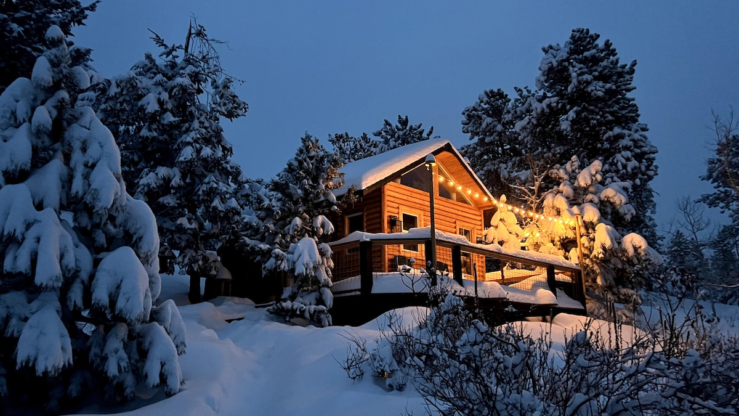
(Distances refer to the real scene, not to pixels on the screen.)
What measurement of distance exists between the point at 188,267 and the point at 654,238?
27621mm

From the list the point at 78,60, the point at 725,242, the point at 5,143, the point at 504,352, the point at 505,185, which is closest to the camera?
the point at 504,352

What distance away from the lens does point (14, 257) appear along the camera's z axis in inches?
211

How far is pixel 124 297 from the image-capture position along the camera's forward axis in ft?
18.3

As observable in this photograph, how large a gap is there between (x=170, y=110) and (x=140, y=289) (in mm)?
11448

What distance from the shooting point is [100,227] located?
249 inches

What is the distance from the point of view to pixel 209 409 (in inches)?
244

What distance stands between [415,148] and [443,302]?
13.1 m

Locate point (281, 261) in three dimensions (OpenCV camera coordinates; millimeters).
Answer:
(-2317, 1399, 12938)

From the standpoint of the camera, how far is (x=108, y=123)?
15.8 metres

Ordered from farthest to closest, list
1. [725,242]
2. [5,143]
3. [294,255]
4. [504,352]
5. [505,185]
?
[725,242] > [505,185] > [294,255] > [5,143] > [504,352]

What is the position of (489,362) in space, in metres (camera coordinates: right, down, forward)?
(1.07, 1.36, 4.34)

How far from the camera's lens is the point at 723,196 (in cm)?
2694

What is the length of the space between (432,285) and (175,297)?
11.1 m

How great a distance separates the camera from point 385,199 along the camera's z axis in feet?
57.0

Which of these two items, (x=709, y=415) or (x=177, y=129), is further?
(x=177, y=129)

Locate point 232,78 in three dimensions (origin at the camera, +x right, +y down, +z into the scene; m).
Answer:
(-4.76, -4.50, 17.03)

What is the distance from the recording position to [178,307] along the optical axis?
14391mm

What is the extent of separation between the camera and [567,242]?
20.7 meters

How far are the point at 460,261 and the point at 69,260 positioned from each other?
9949 millimetres

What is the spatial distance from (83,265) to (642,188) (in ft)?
82.4

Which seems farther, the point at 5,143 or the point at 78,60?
the point at 78,60

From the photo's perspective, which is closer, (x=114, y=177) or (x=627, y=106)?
(x=114, y=177)
